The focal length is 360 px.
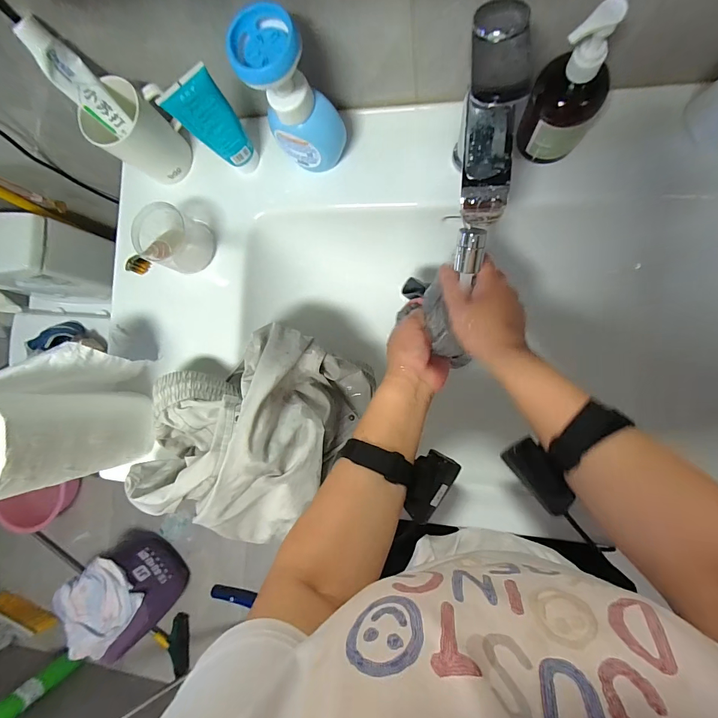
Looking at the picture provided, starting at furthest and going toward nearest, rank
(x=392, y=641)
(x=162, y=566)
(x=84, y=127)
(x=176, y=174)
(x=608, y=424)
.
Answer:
(x=162, y=566), (x=176, y=174), (x=84, y=127), (x=608, y=424), (x=392, y=641)

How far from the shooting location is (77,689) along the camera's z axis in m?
1.270

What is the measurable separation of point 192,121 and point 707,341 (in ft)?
2.088

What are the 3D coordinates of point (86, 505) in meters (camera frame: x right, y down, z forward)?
(-1.153, 0.620, 1.538)

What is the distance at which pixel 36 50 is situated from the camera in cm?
37.9

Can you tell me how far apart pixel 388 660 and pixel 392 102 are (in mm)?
547

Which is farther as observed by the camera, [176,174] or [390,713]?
[176,174]

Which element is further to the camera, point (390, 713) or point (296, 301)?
point (296, 301)

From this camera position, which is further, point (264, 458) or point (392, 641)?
point (264, 458)

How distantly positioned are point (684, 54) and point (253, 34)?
41.6cm

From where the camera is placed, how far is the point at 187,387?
437 mm

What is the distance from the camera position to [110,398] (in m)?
0.438

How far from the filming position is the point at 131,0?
398 mm

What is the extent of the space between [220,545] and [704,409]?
1522mm

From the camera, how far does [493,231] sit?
1.612 ft

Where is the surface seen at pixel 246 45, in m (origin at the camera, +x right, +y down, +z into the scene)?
(-0.102, -0.284, 0.328)

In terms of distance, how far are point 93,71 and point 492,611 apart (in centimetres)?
64.0

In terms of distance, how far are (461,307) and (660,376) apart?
30.3 cm

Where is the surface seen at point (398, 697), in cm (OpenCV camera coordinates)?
(1.7, 14.6, 15.7)

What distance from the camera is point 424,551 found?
391 millimetres

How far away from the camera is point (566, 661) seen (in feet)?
0.551

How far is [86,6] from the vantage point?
38.5 centimetres

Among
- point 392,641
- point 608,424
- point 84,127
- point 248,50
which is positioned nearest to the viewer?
point 392,641
